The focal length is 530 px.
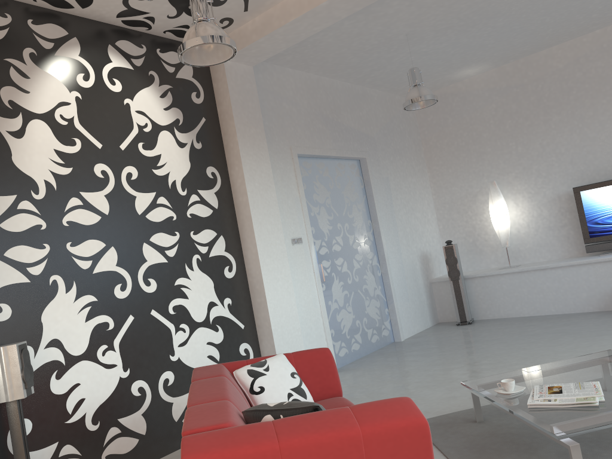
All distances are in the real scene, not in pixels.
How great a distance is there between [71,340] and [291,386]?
5.29 ft

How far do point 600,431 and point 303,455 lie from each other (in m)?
2.09

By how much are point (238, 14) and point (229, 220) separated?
1841mm

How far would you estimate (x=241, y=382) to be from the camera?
320 cm

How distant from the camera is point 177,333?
4364 mm

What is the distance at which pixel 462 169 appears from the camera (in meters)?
8.09

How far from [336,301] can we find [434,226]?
2829mm

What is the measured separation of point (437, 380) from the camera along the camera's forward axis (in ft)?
15.7

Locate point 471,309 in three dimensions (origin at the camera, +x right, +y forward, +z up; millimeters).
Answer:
(2360, 7541, -1144)

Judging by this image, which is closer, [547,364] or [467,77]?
[547,364]

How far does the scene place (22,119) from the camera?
370 cm

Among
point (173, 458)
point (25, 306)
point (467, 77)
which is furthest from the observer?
point (467, 77)

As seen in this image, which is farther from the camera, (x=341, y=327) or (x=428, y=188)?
(x=428, y=188)

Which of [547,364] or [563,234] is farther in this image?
[563,234]

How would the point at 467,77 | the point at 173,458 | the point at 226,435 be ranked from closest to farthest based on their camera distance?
1. the point at 226,435
2. the point at 173,458
3. the point at 467,77

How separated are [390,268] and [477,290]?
141 cm

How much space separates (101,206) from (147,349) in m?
1.16

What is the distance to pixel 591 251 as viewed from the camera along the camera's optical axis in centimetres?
685

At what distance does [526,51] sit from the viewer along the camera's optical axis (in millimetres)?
7145

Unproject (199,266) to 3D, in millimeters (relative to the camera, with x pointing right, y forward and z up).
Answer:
(-932, 4658, -328)

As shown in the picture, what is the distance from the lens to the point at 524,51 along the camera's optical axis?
7.15m

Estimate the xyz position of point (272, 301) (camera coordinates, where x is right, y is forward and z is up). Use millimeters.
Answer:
(-317, 4983, -677)

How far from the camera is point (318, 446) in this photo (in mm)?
1915
